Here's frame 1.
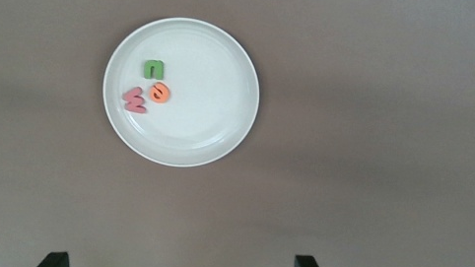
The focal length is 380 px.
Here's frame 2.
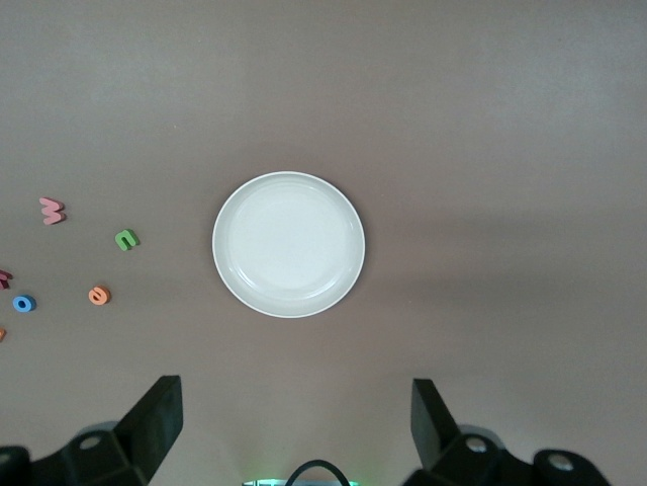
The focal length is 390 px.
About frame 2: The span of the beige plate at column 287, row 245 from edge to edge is 20.0 cm.
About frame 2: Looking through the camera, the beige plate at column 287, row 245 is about 53.0 cm away.
